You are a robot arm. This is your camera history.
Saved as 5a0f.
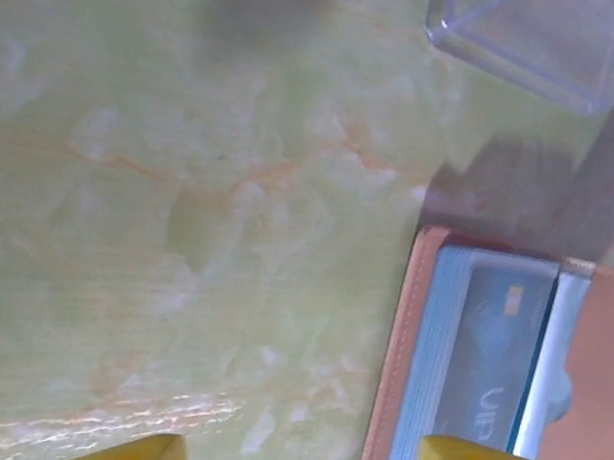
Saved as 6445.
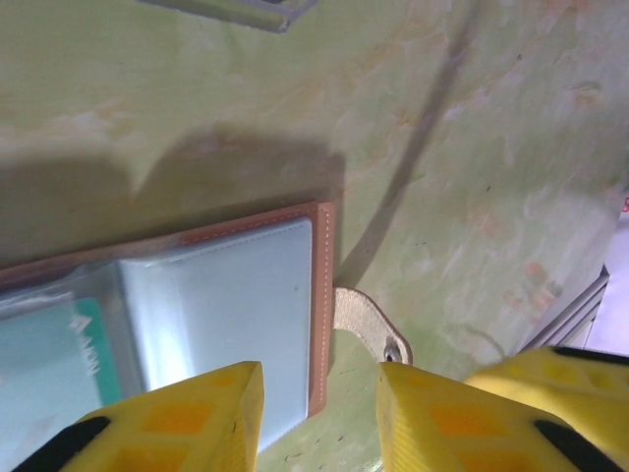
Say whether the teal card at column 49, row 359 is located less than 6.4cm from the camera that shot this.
No.
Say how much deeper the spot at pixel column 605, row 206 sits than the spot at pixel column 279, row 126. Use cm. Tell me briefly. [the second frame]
The spot at pixel column 605, row 206 sits 28.9cm further back.
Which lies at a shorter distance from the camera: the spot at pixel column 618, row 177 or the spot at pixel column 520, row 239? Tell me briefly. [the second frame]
Should be the spot at pixel column 520, row 239.
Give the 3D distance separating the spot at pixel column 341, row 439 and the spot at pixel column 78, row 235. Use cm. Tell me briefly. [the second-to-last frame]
I'd say 10.9cm.
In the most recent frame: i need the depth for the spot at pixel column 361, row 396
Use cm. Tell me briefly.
I'd say 21.4cm.
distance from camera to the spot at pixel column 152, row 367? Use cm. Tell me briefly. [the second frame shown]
It's 11.1cm away.
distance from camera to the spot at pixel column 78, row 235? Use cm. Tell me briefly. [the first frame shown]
Roughly 11.3cm.
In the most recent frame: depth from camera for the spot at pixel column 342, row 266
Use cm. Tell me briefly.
Roughly 16.8cm from the viewpoint.
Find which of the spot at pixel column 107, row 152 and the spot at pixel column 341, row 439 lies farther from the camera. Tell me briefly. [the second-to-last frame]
The spot at pixel column 341, row 439 sits farther back.
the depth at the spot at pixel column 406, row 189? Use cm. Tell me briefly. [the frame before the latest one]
17.2cm, roughly.
